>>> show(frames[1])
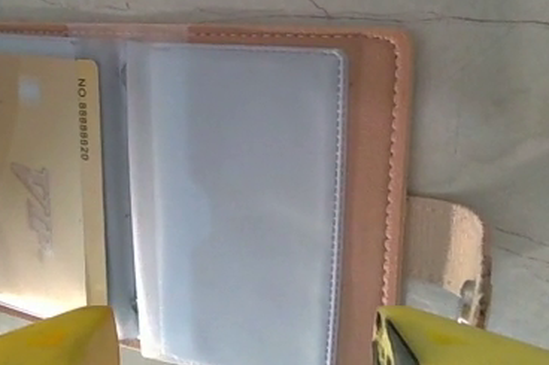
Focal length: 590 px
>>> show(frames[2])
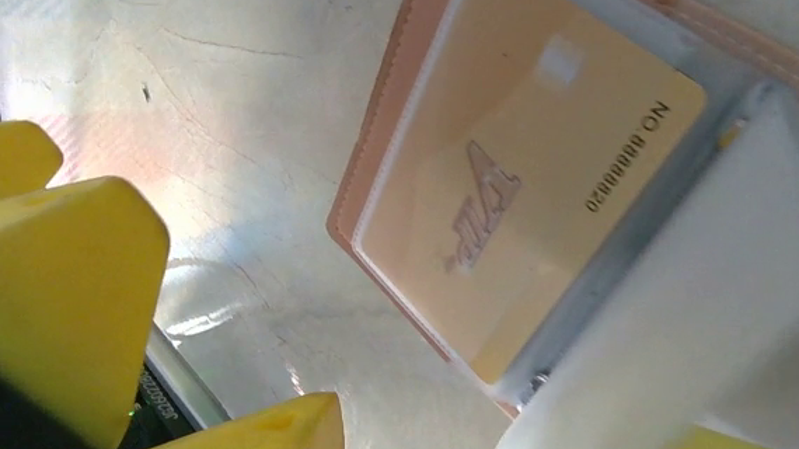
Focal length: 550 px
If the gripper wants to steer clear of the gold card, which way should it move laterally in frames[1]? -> right
